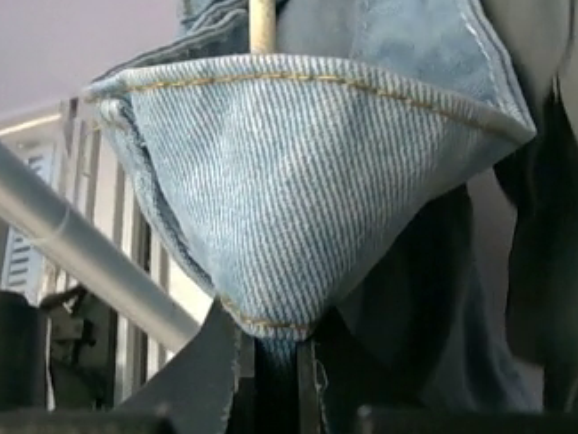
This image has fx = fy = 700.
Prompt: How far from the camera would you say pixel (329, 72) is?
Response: Approximately 103 millimetres.

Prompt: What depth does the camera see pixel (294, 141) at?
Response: Approximately 104 millimetres.

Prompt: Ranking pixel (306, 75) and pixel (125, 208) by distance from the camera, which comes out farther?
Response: Pixel (125, 208).

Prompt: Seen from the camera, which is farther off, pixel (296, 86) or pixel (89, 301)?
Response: Pixel (89, 301).

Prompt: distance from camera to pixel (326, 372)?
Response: Approximately 93 millimetres.

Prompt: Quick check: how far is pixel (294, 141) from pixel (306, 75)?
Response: Approximately 10 millimetres.

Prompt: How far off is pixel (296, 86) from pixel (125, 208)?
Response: Approximately 522 millimetres.

